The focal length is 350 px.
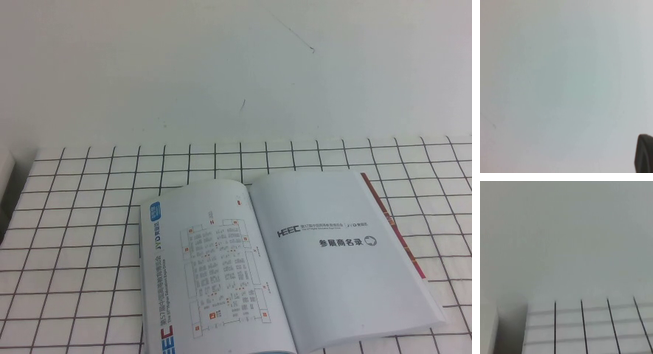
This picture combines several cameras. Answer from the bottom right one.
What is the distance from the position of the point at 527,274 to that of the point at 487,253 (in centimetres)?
8.0

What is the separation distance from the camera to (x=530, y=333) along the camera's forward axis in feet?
1.947

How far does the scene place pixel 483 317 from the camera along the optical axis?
644 millimetres

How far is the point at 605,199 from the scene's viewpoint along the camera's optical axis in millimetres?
566

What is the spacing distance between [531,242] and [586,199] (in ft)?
0.394

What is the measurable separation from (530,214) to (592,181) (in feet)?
0.373

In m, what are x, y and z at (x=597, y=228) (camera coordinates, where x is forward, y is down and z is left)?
(0.591, -0.066, -0.053)

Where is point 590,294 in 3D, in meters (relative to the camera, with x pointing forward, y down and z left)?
(0.660, 0.051, -0.045)

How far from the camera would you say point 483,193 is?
0.555 metres

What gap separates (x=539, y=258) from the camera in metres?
0.617

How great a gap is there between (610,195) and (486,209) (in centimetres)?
20.1

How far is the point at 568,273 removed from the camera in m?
0.634

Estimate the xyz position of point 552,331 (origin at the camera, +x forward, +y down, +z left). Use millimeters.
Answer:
(592, 108, 23)

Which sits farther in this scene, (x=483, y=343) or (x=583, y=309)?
(x=583, y=309)

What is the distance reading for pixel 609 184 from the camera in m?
0.553

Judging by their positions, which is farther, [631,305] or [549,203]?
[631,305]

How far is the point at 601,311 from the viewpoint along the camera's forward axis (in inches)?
24.93

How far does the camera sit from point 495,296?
2.151ft

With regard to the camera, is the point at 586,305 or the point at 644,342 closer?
the point at 644,342

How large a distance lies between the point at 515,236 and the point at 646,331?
271mm

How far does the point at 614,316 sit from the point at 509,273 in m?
0.202
